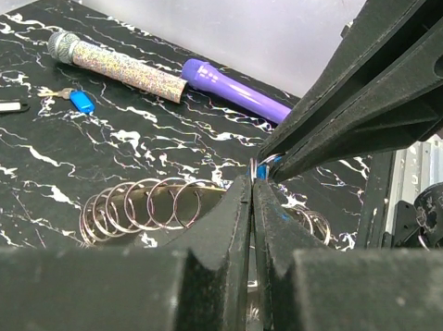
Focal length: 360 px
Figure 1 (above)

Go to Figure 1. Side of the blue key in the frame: left.
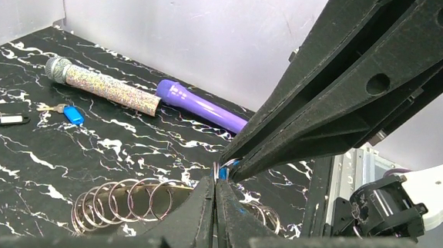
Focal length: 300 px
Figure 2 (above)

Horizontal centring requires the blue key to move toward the right.
